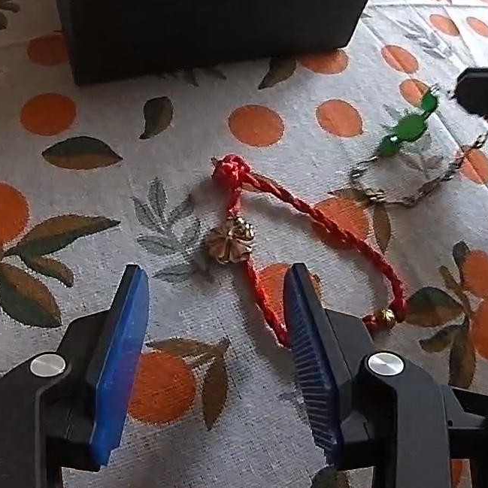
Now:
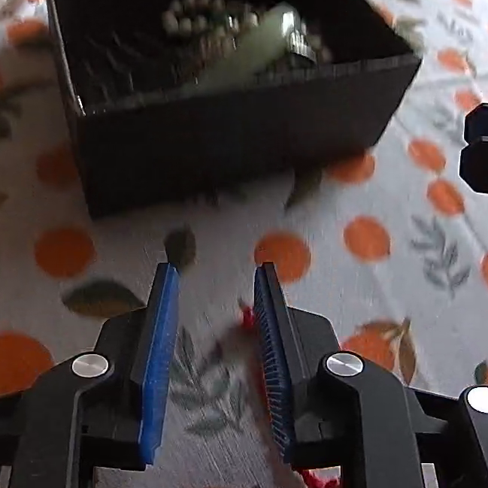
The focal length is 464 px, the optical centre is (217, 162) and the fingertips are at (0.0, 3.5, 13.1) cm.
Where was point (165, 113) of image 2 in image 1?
out of view
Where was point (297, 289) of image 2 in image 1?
[270, 153]
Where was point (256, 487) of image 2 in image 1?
[225, 339]
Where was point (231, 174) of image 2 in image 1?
[209, 56]
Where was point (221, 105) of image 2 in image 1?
out of view
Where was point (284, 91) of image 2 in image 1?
out of view
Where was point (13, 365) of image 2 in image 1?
out of view
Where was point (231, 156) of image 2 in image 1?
[208, 33]
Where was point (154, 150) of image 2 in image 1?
[135, 10]
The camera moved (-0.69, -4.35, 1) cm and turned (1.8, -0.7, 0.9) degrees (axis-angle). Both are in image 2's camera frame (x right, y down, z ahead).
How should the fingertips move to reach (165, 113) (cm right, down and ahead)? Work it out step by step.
Same point in image 1: out of view, so can't triangulate
Depth ≈ 13.2 cm
Right of the camera = (x − centre x) × depth / focal length = (165 − 217) × 13.2 / 464 = -1.5 cm
Down from the camera = (y − centre y) × depth / focal length = (113 − 162) × 13.2 / 464 = -1.4 cm
From the fingertips = (right, down, depth) − fingertips = (-1.5, -1.4, 13.2) − (0.0, 3.5, 13.1) = (-1.5, -4.9, 0.1) cm
Is that point where the fingertips would close? no
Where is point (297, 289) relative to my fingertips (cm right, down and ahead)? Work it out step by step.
Same point in image 1: (270, 153)
Lens distortion: small
With the camera's turn undone = (270, 153) rotated by (-1.8, 0.7, -0.9) degrees = (276, 167)
Disparity in y = 167 − 289 = -122 px
Pixels from centre = 167 − 162 = 5 px
Depth = (focal length × move down − pixels from centre × move ahead) / disparity = (464 × (-4.35) − 5 × 1) / (-122) = (-2018.4 − 5) / (-122) = -2023.4 / (-122) = 16.6 cm
Right of the camera ≈ 3.0 cm
Down from the camera ≈ 4.7 cm
From the fingertips = (right, down, depth) − fingertips = (3.0, 4.7, 16.6) − (0.0, 3.5, 13.1) = (3.0, 1.2, 3.5) cm
Is that point where the fingertips would close? no
